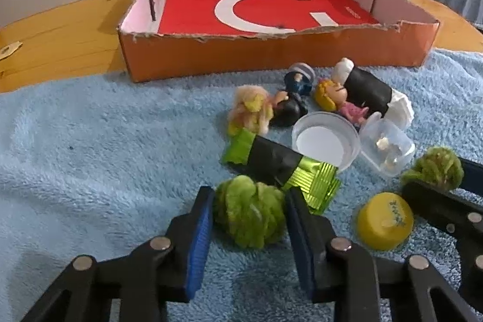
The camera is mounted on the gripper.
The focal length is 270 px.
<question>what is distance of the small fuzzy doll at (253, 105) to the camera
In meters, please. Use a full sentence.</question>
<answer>The camera is separated from the small fuzzy doll at (253, 105) by 0.147 metres.</answer>
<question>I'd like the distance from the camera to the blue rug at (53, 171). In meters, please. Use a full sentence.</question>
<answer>The blue rug at (53, 171) appears at a camera distance of 0.138 metres.</answer>
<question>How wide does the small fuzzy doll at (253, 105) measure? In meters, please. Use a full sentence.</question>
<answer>The real width of the small fuzzy doll at (253, 105) is roughly 0.025 metres.</answer>
